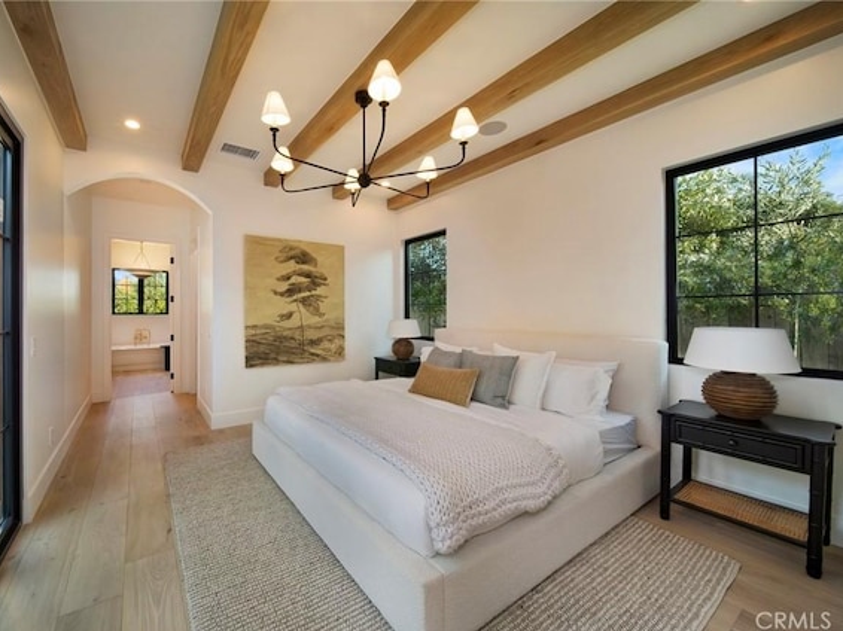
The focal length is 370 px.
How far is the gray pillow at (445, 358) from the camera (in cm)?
318.1
